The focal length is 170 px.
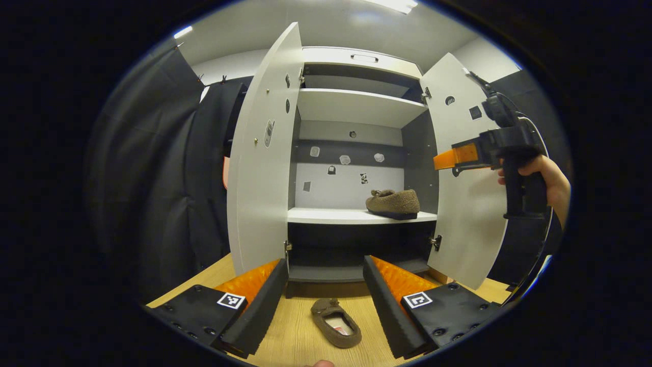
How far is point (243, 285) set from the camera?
0.283ft

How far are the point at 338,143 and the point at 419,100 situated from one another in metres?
0.437

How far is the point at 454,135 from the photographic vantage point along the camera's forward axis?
352 mm

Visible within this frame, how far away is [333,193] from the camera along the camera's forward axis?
720 mm

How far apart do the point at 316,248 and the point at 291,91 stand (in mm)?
636

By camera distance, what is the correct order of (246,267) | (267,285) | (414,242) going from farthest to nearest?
(414,242) → (246,267) → (267,285)

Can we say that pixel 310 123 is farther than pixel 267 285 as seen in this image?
Yes

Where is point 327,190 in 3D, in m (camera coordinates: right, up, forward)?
(0.010, -0.021, 0.719)

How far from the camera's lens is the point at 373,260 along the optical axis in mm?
134

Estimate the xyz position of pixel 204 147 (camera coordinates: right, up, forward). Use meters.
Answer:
(-0.768, 0.281, 0.798)

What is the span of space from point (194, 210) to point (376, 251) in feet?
3.287

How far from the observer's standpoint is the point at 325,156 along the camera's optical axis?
70.9 cm

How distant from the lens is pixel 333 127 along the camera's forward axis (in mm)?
702

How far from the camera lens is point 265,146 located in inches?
9.56

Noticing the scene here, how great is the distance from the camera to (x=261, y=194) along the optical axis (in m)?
0.238

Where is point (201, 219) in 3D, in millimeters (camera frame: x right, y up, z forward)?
(-760, -235, 767)

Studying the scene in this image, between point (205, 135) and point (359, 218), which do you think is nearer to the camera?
point (359, 218)

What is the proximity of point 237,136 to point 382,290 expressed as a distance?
0.221 m

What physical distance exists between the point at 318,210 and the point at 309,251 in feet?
0.627

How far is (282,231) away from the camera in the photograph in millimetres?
374

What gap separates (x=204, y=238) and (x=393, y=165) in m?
1.184

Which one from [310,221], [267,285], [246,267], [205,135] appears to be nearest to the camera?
[267,285]
